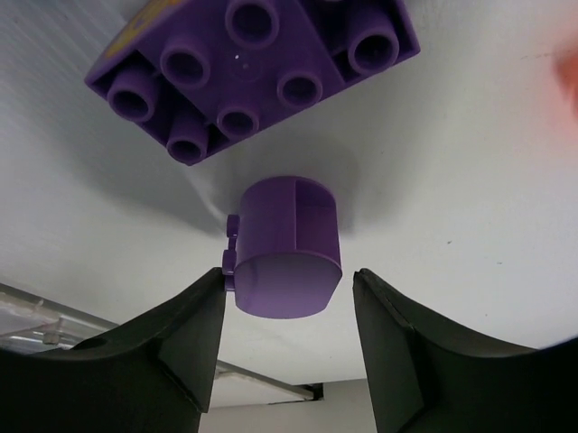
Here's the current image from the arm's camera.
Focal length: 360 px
After a quarter turn clockwise of the image, which of the purple brick located at (257, 68) or the purple cylinder located at (287, 239) lies closer to the left edge? The purple cylinder.
Reading the photo row by row from the bottom, which of the purple cylinder located at (287, 239) or the purple brick located at (257, 68) would you reach first? The purple cylinder.
